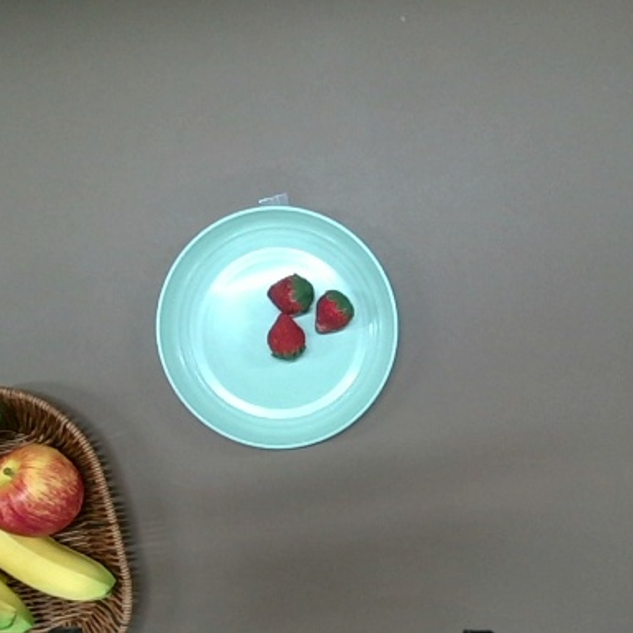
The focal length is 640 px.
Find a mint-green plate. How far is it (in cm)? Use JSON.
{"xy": [261, 399], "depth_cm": 54.6}
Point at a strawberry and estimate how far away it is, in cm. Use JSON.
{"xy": [294, 292], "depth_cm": 51.0}
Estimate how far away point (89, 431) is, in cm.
56.1
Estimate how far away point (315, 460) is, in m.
0.559
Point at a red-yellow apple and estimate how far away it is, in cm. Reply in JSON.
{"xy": [30, 493], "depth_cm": 49.9}
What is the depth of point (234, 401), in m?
0.545
